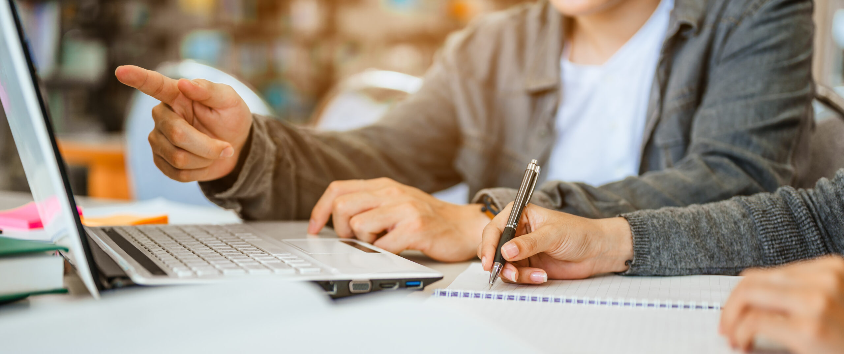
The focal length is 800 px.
**Question:** Tell me if the laptop keyboard is beyond 30 centimeters from the camera. True or false?
**Answer:** True

**Question:** Which is nearer to the camera, would you say: the sticky note at pixel (x=124, y=220) or the spiral notebook?
**Answer:** The spiral notebook is in front.

**Question:** What distance is the pen at pixel (x=515, y=215) from the camera at in centimetres?
**Answer:** Approximately 67.0 centimeters.

